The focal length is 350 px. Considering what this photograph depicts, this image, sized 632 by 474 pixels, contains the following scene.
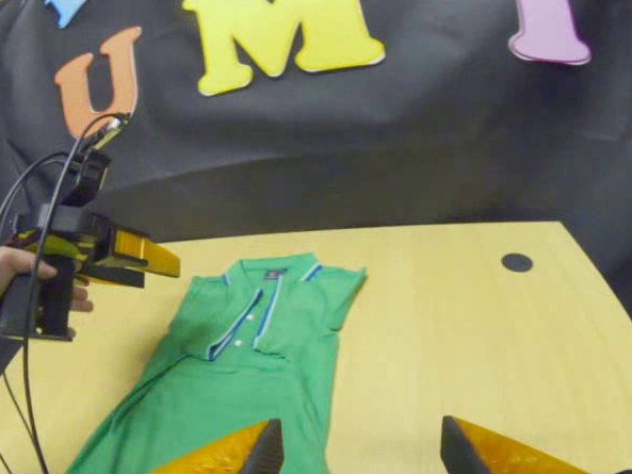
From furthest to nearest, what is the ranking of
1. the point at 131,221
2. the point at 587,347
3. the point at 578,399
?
the point at 131,221
the point at 587,347
the point at 578,399

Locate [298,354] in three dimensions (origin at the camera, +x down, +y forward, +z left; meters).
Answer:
(0.162, 0.398, 0.023)

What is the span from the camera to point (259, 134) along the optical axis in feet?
2.003

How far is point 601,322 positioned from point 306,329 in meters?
0.409

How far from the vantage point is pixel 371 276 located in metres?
0.530

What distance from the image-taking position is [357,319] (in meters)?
0.448

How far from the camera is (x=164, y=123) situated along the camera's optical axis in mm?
630

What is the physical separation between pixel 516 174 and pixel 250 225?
0.546 metres

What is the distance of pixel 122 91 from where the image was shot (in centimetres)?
60.3

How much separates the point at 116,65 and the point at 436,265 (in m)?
0.815

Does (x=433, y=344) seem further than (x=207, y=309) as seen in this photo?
No

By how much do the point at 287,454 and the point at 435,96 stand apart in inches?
23.64

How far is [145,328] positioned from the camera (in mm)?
510

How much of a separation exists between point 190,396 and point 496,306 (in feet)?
1.399

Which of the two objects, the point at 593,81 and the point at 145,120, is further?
the point at 145,120

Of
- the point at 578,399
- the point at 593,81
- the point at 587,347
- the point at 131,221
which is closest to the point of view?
the point at 578,399

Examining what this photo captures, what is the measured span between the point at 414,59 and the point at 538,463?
587 millimetres

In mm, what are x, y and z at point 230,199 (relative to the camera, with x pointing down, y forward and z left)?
(-91, 704, 179)

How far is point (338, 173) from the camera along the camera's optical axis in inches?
24.58

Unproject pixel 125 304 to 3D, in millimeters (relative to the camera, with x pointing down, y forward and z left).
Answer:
(136, 592, 382)

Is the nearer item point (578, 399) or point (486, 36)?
point (578, 399)

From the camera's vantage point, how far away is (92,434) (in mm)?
310

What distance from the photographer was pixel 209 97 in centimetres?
58.9
